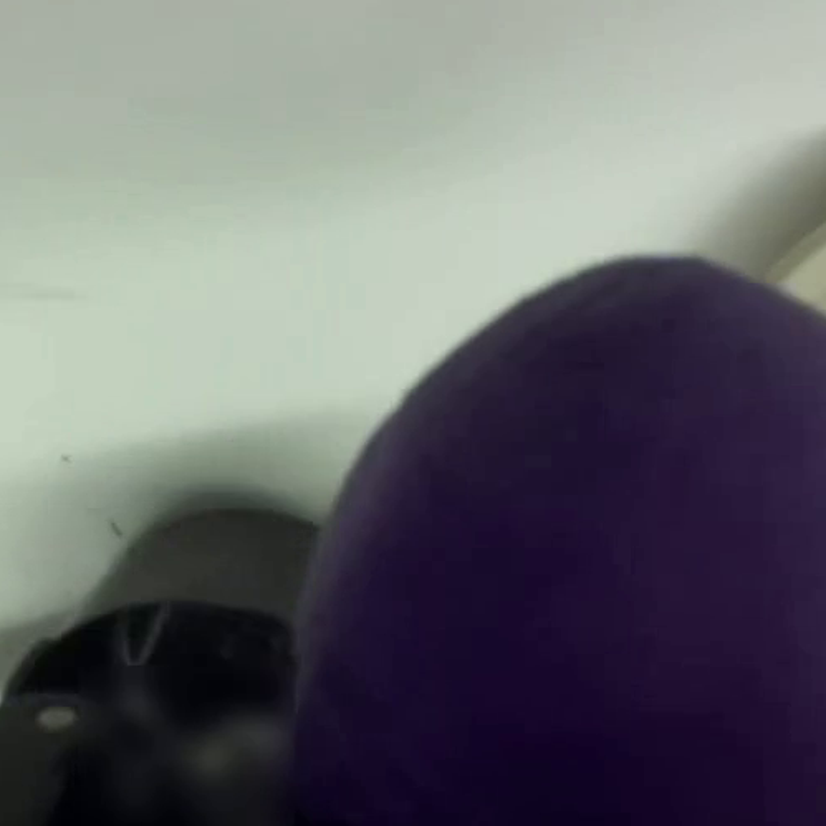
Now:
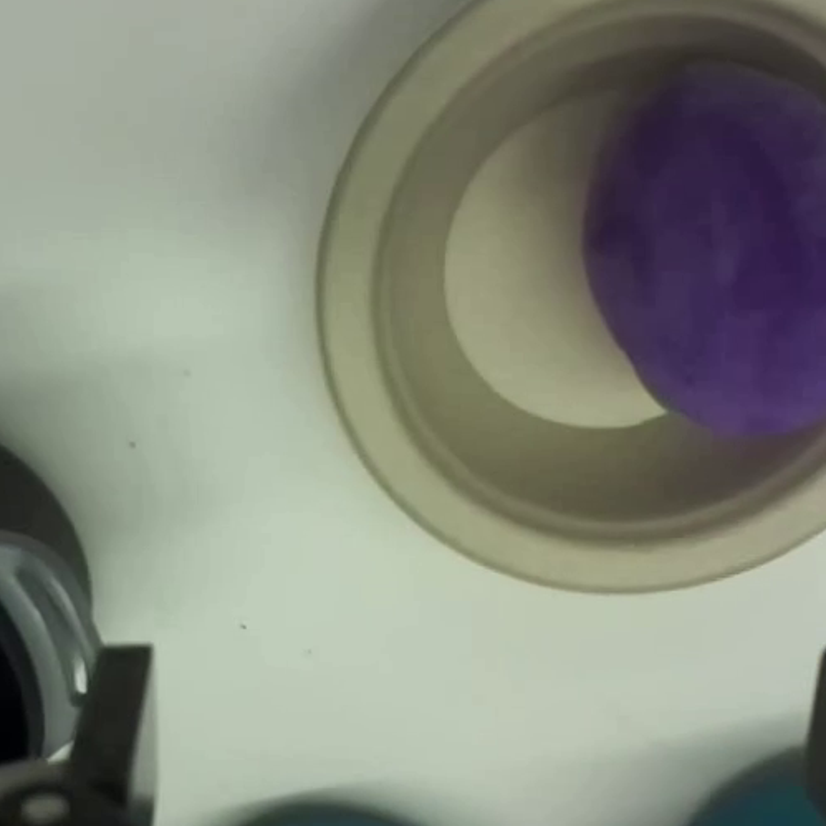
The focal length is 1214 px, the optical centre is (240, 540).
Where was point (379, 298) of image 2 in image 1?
hidden
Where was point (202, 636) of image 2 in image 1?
hidden
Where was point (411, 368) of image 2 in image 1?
hidden
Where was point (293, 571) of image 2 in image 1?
hidden
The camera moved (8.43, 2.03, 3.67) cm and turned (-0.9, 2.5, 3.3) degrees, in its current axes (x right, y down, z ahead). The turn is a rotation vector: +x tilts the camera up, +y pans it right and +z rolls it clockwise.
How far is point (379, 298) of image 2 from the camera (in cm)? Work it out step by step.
In image 1: hidden, so can't triangulate
Estimated depth ≈ 29.8 cm
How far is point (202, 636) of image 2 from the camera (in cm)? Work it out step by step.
In image 1: hidden, so can't triangulate
Estimated depth ≈ 37.3 cm
